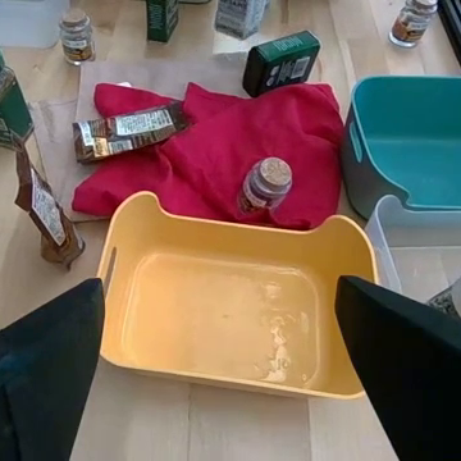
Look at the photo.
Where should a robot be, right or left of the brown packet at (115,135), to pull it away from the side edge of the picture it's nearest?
right
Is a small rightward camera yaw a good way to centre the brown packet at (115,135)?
no
